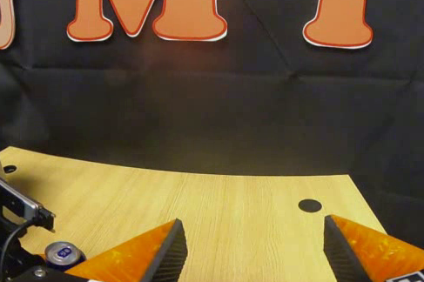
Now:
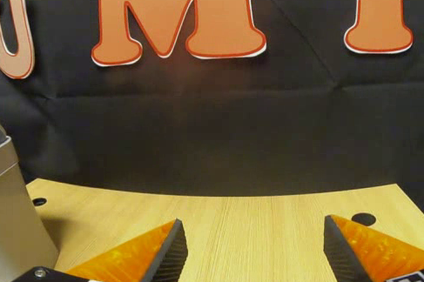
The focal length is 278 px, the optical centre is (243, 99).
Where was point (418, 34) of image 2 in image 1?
[378, 33]
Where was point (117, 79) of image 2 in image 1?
[88, 54]
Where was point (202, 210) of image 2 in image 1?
[159, 183]
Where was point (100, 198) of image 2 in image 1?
[65, 168]
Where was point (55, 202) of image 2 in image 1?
[24, 170]
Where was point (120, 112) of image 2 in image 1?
[89, 86]
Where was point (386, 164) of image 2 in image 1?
[337, 155]
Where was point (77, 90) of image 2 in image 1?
[51, 62]
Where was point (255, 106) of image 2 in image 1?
[212, 88]
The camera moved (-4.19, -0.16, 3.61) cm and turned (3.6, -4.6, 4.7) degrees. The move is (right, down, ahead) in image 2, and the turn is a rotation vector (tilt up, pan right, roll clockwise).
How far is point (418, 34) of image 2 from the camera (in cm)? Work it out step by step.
Same point in image 1: (378, 33)
Lens distortion: too large to triangulate
Depth by eye ≈ 47.8 cm
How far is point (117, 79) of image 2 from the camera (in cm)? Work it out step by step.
Same point in image 1: (88, 54)
Lens distortion: too large to triangulate
Depth by eye ≈ 54.2 cm
